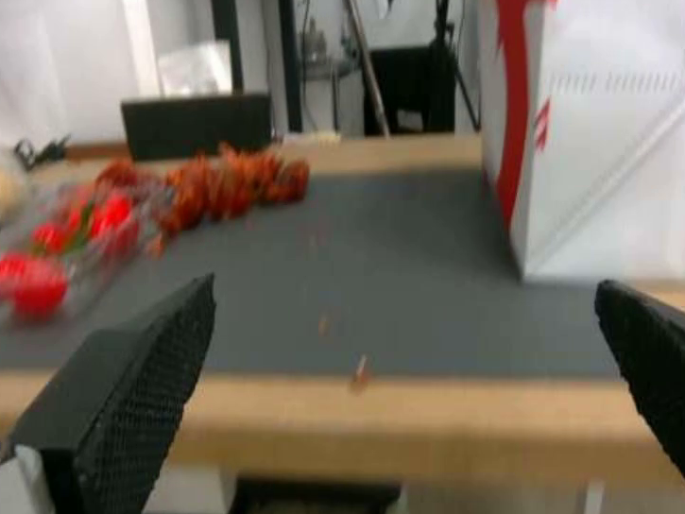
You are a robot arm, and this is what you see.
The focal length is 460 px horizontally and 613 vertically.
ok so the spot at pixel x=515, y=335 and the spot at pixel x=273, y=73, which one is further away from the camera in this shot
spot at pixel x=273, y=73
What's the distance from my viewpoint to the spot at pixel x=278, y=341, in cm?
27.7
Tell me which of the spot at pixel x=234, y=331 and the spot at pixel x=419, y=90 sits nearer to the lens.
spot at pixel x=234, y=331
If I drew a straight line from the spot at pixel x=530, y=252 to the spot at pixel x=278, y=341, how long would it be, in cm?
17.0
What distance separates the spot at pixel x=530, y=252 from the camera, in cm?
30.0
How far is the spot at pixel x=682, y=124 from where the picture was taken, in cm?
26.3
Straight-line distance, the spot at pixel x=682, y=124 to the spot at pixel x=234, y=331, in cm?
28.7
